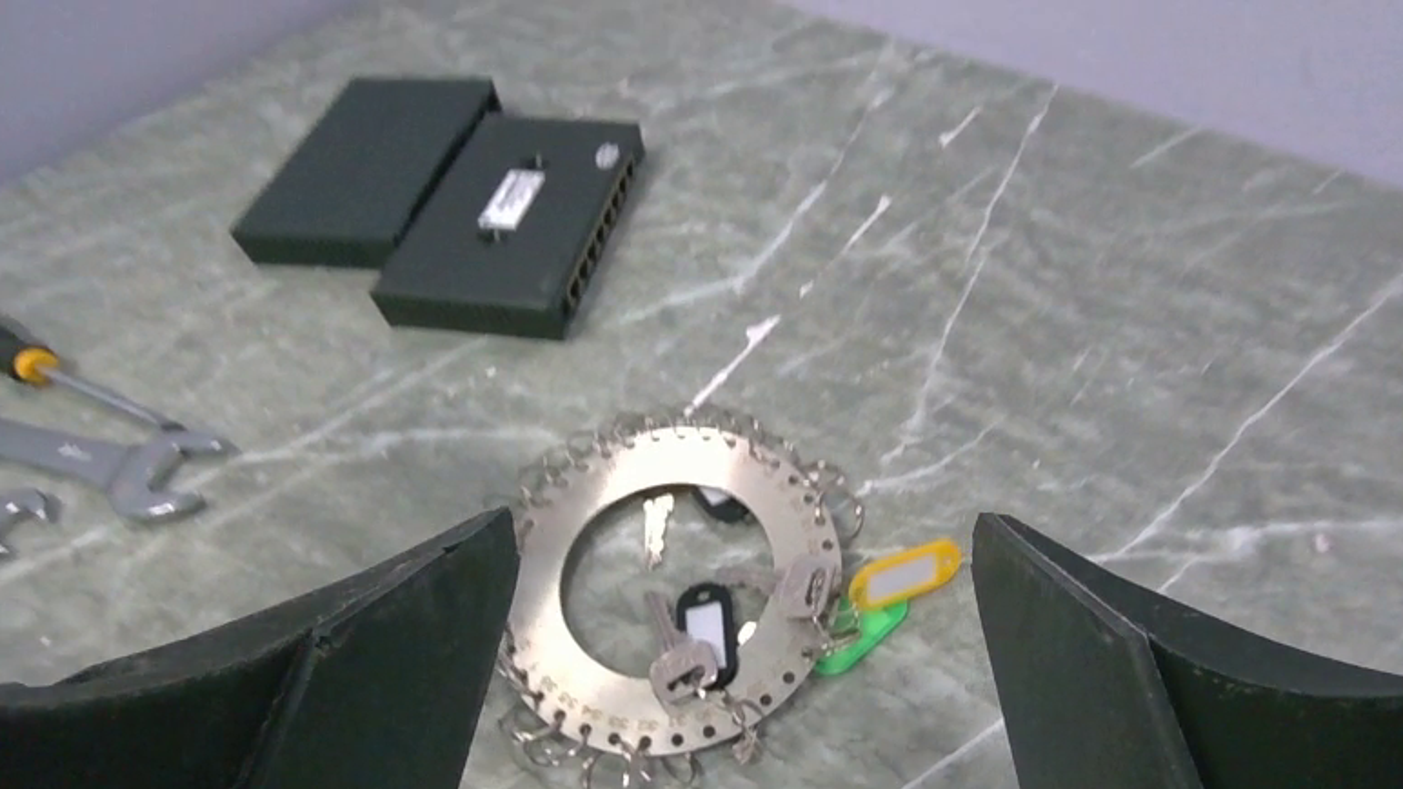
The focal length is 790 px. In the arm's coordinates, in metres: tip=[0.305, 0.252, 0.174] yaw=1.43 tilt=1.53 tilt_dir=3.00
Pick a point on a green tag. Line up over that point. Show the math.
Green tag: pixel (882, 619)
Where the gripper would land: (794, 767)
Error right in the image ≈ 0.035 m
Error up in the image ≈ 0.052 m
Image right, in the arm's axes = (cos(yaw), sin(yaw)) = (cos(1.43), sin(1.43)) = (0.140, 0.990)
Image up, in the arm's axes = (-sin(yaw), cos(yaw)) = (-0.990, 0.140)
Move = error right × image right + error up × image up = 0.035 × (0.140, 0.990) + 0.052 × (-0.990, 0.140) = (-0.047, 0.042) m
Goal = tip + move = (0.305, 0.252) + (-0.047, 0.042) = (0.258, 0.294) m
Distance to move = √((-0.047)² + 0.042²) = 0.063 m
Lined up to begin with (within 0.02 m)? 0.063 ≥ 0.02, so no
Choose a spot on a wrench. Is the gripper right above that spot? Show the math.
Wrench: pixel (128, 471)
Where the gripper would land: (794, 767)
Error right in the image ≈ -0.306 m
Error up in the image ≈ 0.130 m
Image right, in the arm's axes = (cos(yaw), sin(yaw)) = (cos(1.43), sin(1.43)) = (0.140, 0.990)
Image up, in the arm's axes = (-sin(yaw), cos(yaw)) = (-0.990, 0.140)
Move = error right × image right + error up × image up = -0.306 × (0.140, 0.990) + 0.130 × (-0.990, 0.140) = (-0.172, -0.285) m
Goal = tip + move = (0.305, 0.252) + (-0.172, -0.285) = (0.133, -0.033) m
Distance to move = √((-0.172)² + (-0.285)²) = 0.333 m
Lined up (within 0.02 m)? 0.333 ≥ 0.02, so no
